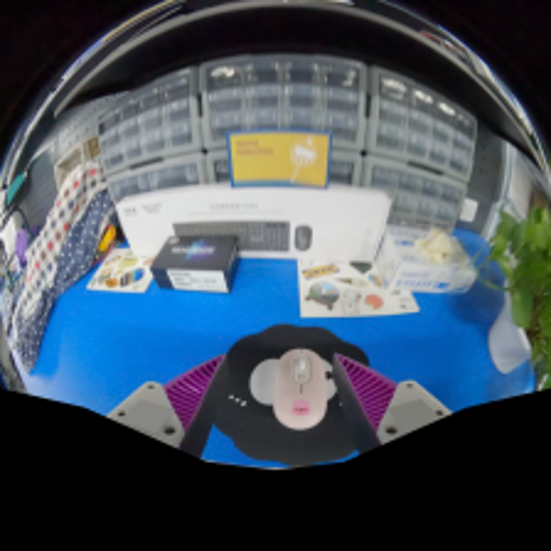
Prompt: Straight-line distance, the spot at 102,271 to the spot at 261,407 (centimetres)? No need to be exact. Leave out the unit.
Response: 48

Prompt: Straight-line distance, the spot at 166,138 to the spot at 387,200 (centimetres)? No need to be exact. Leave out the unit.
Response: 43

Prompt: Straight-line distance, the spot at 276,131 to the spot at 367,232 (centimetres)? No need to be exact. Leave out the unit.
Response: 23

